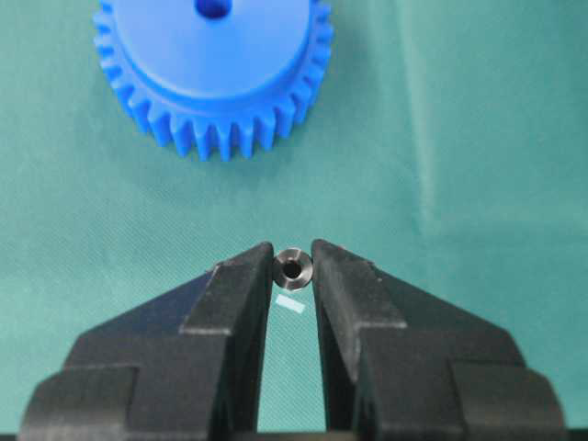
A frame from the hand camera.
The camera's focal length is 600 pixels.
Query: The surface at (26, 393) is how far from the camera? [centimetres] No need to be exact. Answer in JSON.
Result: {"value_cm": 20}
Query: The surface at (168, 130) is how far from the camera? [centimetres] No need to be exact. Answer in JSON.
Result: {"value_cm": 20}
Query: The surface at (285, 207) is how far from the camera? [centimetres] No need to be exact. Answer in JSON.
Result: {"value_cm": 22}
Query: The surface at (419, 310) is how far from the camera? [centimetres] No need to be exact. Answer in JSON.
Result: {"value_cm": 10}
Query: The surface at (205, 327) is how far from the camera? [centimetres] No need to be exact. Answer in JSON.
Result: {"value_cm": 9}
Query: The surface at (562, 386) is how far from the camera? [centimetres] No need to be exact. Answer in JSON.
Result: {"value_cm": 21}
